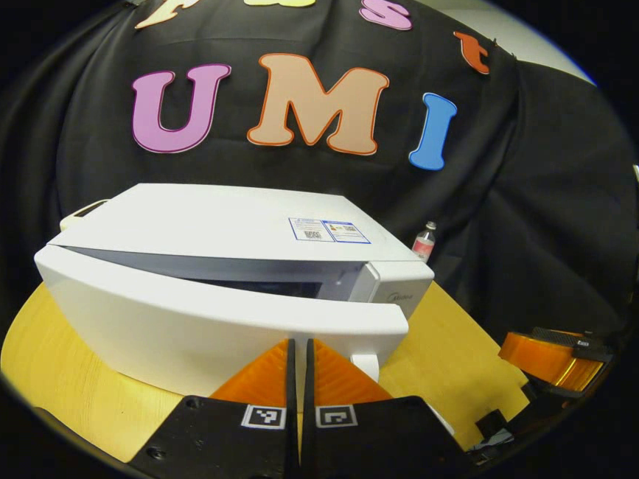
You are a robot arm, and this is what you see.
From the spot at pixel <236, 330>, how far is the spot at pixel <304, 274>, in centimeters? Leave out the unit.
9

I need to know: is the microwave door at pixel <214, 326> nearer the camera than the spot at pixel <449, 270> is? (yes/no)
yes

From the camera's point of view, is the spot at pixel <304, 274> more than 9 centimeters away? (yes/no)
yes

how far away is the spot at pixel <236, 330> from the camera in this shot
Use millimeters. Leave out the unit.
124

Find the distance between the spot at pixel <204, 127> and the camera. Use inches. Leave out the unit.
19

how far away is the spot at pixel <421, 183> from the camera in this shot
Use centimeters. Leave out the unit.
66

